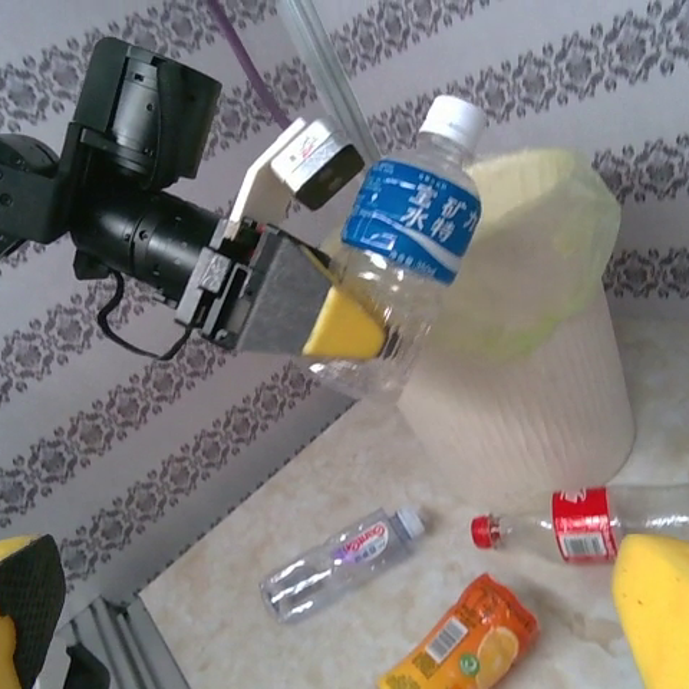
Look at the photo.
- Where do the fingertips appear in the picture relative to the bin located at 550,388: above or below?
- In the picture, the fingertips are below the bin located at 550,388.
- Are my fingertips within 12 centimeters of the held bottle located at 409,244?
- No
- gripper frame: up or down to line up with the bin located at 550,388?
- Move the gripper down.
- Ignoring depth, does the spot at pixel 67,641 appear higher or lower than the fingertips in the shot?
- In the shot, the spot at pixel 67,641 appears lower than the fingertips.
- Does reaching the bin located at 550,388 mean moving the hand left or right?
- Right, judging by the image.
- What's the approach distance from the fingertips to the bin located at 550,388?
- Approximately 357 millimeters.
